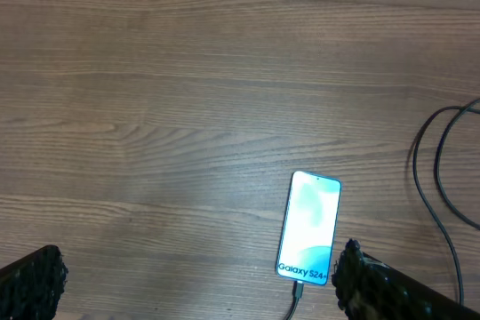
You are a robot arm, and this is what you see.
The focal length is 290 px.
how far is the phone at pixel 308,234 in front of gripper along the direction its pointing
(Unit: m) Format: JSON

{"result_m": 0.267}

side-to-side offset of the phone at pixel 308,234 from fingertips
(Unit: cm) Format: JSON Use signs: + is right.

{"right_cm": 15.3}

